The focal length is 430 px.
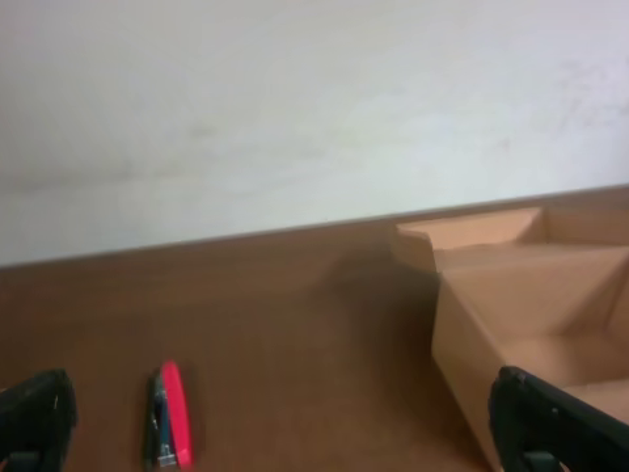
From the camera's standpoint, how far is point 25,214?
1.933 feet

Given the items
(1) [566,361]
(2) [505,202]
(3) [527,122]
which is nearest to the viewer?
(1) [566,361]

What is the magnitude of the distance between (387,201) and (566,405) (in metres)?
0.622

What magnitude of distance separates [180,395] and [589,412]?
372mm

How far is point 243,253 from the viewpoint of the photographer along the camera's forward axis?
0.619m

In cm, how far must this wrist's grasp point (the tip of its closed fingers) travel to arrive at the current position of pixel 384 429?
31.3

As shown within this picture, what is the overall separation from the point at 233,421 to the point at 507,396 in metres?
0.338

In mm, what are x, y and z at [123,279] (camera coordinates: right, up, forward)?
(-265, -61, 573)

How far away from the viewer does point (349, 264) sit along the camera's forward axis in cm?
58.5

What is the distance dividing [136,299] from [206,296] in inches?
3.60

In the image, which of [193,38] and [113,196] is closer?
[193,38]

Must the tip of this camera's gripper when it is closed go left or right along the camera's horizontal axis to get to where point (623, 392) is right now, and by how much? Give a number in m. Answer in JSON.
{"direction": "right", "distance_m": 0.214}

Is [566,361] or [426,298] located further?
[426,298]

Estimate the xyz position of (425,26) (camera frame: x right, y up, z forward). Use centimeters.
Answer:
(14.4, 27.3, 56.4)

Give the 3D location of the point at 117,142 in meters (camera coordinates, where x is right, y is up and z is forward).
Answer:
(-0.270, 0.128, 0.564)

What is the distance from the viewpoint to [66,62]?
0.504 meters

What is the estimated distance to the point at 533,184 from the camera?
71.9 cm

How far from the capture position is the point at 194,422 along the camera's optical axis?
14.95 inches

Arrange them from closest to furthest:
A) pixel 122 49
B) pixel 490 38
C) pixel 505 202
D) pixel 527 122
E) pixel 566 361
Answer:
pixel 566 361, pixel 122 49, pixel 490 38, pixel 527 122, pixel 505 202

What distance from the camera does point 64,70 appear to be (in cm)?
50.9

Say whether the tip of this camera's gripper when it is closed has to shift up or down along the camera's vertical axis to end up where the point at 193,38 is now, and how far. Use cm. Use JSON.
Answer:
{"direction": "up", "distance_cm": 27.9}

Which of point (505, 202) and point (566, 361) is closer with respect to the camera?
point (566, 361)

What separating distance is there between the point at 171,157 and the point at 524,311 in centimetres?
47.6

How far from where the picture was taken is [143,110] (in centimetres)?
55.0

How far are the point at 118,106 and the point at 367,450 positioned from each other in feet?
1.629

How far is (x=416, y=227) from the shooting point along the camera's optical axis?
20.79 inches

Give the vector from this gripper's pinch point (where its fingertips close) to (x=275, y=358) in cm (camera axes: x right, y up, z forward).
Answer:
(-3.4, -9.4, 34.9)
